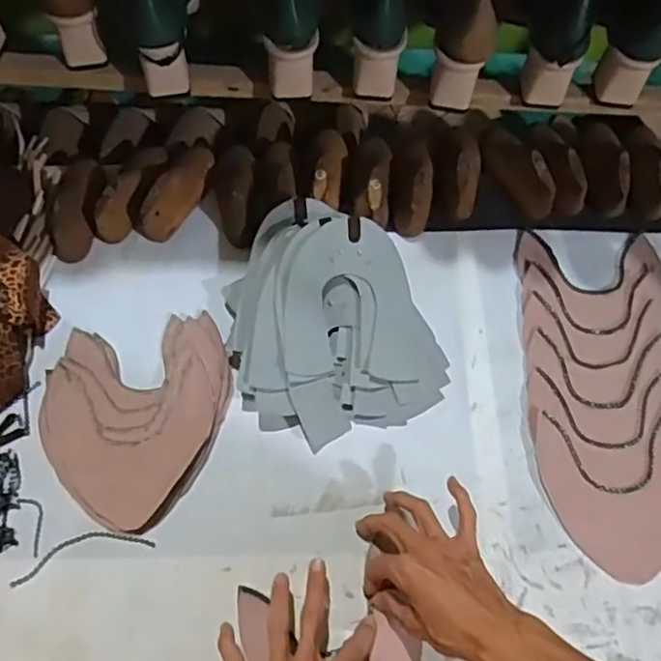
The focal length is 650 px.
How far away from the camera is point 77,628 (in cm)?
58.8

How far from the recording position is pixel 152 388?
2.231ft

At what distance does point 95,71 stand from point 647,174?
0.652 metres

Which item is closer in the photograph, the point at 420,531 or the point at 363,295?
the point at 420,531

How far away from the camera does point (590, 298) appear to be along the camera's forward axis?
28.96 inches

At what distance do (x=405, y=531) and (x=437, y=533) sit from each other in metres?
0.028

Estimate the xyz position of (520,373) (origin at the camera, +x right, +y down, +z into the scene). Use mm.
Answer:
(206, 47, 701)

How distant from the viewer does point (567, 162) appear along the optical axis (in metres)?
0.752

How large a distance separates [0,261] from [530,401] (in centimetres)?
56.9

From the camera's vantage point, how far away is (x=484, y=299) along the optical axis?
28.91 inches

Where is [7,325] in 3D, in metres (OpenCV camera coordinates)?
(-0.329, -0.005, 0.657)

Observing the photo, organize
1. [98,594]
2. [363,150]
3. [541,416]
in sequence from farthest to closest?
[363,150], [541,416], [98,594]

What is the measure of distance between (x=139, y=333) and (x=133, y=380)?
2.11 inches

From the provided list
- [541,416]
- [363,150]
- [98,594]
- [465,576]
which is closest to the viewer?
[465,576]

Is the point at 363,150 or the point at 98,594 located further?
the point at 363,150

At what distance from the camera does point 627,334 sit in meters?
0.714

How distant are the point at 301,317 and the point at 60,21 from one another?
0.398 meters

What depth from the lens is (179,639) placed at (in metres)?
0.590

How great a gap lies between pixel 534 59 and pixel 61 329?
0.588 meters

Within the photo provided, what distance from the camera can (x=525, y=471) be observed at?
0.656 m

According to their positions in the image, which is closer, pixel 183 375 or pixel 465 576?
pixel 465 576

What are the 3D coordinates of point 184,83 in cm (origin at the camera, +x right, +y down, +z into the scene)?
(-15.4, -26.0, 68.1)

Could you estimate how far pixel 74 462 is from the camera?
642 millimetres
